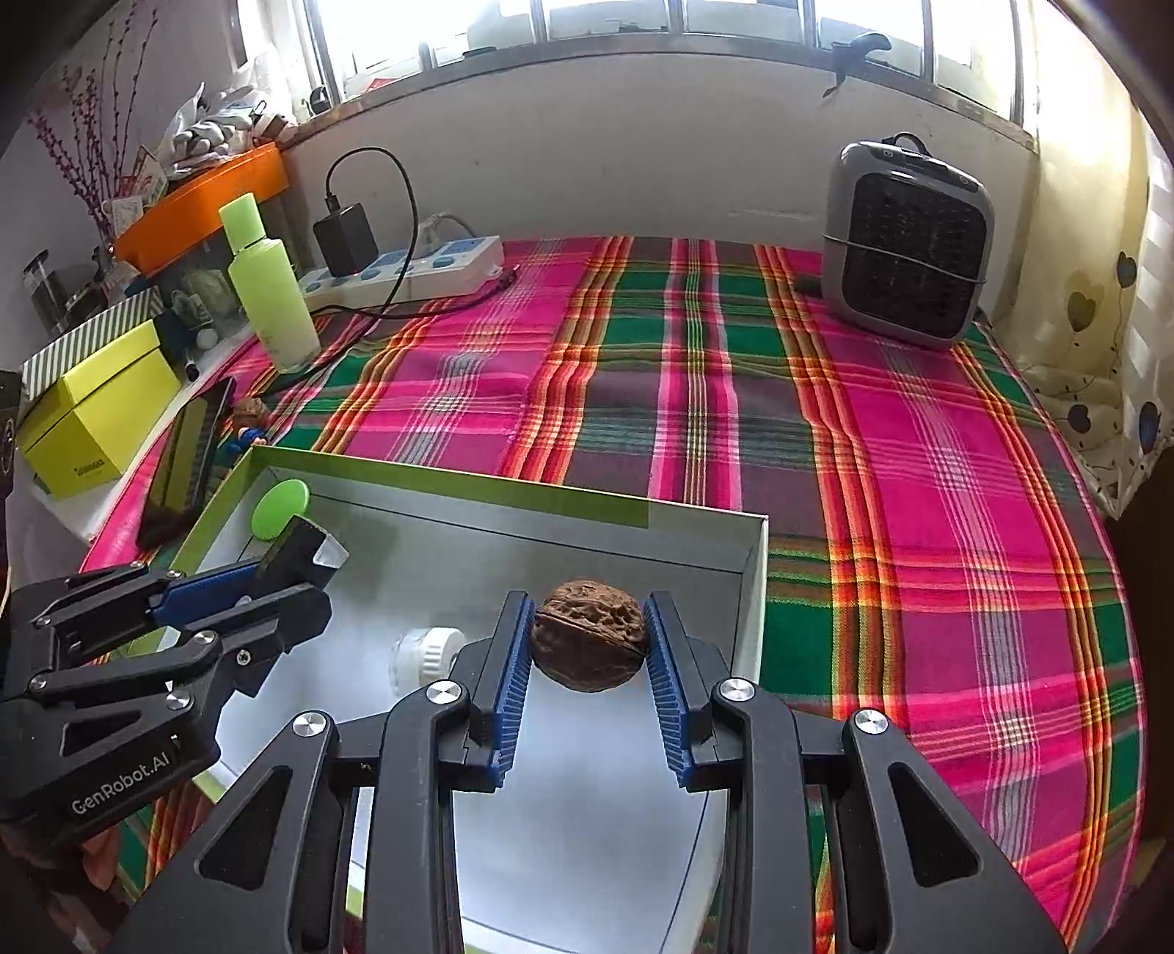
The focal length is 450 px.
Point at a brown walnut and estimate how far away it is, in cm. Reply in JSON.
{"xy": [589, 644], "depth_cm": 10.6}
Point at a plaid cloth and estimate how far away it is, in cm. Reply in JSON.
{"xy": [918, 470], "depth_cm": 17.7}
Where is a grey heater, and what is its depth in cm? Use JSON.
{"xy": [907, 243], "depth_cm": 19.3}
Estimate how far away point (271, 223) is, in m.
0.42
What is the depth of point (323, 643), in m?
0.16
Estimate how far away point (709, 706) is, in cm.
7.5
